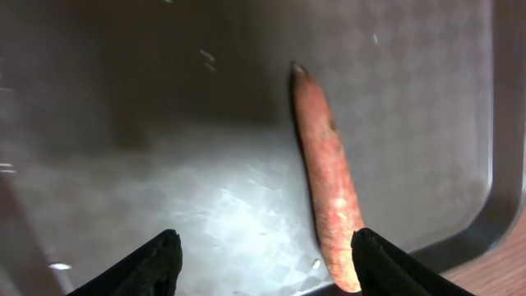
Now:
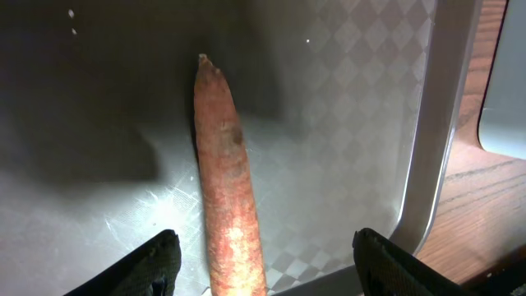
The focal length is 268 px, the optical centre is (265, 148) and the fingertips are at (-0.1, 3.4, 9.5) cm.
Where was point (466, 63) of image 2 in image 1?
out of view
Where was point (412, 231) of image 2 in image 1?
[508, 200]
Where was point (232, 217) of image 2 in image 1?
[337, 189]
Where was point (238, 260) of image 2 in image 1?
[346, 225]
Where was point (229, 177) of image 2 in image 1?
[331, 156]
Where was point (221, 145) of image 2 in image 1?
[322, 132]
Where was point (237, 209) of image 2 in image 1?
[340, 183]
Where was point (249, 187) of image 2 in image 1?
[346, 164]
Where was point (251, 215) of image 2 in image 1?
[351, 187]
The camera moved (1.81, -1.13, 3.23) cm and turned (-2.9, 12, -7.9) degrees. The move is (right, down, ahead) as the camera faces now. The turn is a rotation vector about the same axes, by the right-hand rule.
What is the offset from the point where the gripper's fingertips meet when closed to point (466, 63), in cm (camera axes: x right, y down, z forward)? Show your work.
Match in image 1: out of view, so can't triangulate
Estimated depth ≈ 14.7 cm
Right of the camera ≈ 11.2 cm
Down from the camera ≈ -4.7 cm
Offset = (right, down, depth) - fingertips = (11.2, -4.7, 14.7) - (-0.1, 3.4, 9.5) = (11.3, -8.1, 5.2) cm
Is that point where the fingertips would close? no
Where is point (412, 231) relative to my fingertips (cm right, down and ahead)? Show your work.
Match in image 1: (508, 200)
Lens distortion: small
Without the rotation = (508, 200) rotated by (2.9, -12, 7.9) degrees = (413, 204)
Shift in y = 204 - 231 = -27 px
Pixels from centre = 204 - 148 = 56 px
Depth = (focal length · move down - pixels from centre · move ahead) / shift = (268 · (-1.13) - 56 · 3.23) / (-27) = (-302.84 - 180.88) / (-27) = -483.72 / (-27) = 17.9 cm
Right of the camera ≈ 10.0 cm
Down from the camera ≈ 5.6 cm
Offset = (right, down, depth) - fingertips = (10.0, 5.6, 17.9) - (-0.1, 3.4, 9.5) = (10.1, 2.2, 8.4) cm
Is that point where the fingertips would close? no
